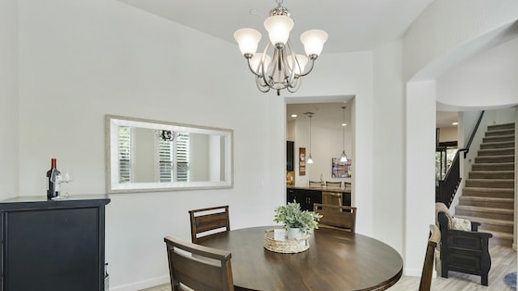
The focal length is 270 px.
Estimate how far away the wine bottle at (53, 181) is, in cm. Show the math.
Edge pixels: (53, 158), (53, 198)
True span ≈ 29.2 cm
Apparent span = 198 - 158 = 40 px
Distance from the camera = focal length * true span / apparent span = 270 * 29.2 / 40 = 197.1 cm
